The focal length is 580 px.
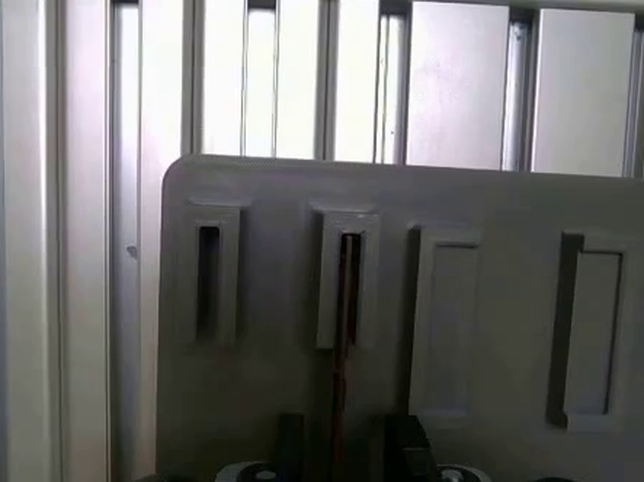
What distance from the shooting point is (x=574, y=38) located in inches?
7.02

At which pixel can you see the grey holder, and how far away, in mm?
(486,209), 170 mm

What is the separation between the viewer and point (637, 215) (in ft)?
0.573

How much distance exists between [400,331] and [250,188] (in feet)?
0.197

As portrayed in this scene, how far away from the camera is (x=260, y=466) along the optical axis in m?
0.117

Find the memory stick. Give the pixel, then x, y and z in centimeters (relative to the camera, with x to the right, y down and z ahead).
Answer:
(345,318), at (0.6, 2.1, 15.2)

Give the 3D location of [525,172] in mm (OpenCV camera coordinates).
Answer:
(60, -20, 172)

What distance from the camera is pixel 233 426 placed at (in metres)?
0.167

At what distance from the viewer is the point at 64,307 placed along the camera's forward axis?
0.555 feet

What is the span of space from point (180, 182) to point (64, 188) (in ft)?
0.123

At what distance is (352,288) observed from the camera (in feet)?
0.502

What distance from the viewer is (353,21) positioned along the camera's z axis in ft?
0.565

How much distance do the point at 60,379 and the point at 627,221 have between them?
17.8cm

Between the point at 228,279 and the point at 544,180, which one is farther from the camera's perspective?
the point at 544,180

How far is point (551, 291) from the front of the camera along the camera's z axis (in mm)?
173

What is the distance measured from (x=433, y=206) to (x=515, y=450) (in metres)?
0.080

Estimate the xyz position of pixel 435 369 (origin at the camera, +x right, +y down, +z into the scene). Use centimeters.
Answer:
(3.3, 3.7, 16.7)

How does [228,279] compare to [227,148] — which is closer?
[228,279]
